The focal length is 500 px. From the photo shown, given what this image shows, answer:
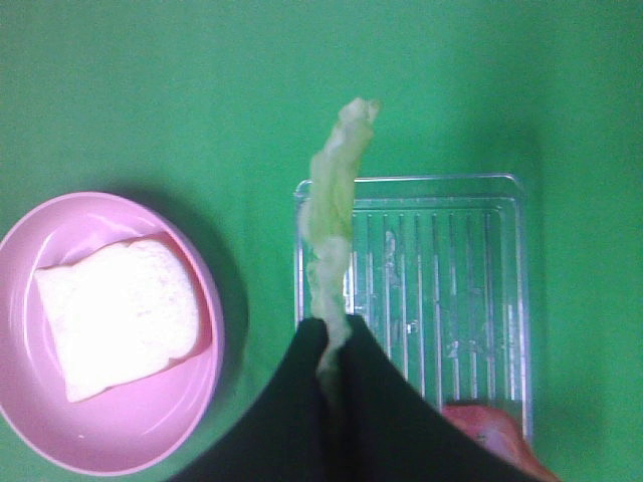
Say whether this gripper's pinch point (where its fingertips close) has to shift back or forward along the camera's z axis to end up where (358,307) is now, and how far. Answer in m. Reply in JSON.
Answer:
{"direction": "forward", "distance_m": 0.231}

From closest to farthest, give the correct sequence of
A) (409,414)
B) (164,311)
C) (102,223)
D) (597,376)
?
(409,414), (597,376), (164,311), (102,223)

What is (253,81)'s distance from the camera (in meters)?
0.374

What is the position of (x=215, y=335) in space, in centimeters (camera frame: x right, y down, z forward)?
(-7.4, 7.9, 35.1)

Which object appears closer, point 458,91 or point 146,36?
point 458,91

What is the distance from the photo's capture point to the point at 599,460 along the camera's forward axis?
1.016ft

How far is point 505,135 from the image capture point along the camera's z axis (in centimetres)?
32.5

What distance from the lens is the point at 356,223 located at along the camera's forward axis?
35.2 centimetres

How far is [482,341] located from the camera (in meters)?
0.328

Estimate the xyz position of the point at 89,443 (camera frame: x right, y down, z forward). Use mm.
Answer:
(-178, 169, 390)

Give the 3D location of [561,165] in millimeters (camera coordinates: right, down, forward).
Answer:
(149, -36, 316)

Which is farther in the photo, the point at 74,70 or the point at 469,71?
the point at 74,70

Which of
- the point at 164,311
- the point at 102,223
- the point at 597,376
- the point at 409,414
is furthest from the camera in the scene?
the point at 102,223

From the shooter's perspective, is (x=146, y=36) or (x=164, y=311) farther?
(x=146, y=36)

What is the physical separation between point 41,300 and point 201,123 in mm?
196

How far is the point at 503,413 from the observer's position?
318 mm

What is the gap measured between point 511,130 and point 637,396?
0.178m

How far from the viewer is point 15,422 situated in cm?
38.6

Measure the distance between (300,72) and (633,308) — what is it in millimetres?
265

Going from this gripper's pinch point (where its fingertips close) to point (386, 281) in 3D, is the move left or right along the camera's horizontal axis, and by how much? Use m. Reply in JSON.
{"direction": "right", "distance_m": 0.044}

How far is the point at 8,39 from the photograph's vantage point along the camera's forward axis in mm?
438

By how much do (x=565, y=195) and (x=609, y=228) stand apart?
32 millimetres

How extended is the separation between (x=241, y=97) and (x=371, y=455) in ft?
1.119

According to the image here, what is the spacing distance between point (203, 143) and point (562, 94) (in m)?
0.251

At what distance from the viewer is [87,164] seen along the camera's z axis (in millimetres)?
415

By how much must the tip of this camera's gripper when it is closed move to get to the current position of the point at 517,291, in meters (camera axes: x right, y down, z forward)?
(0.125, 0.012, 0.201)

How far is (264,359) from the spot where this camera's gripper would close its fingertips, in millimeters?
263
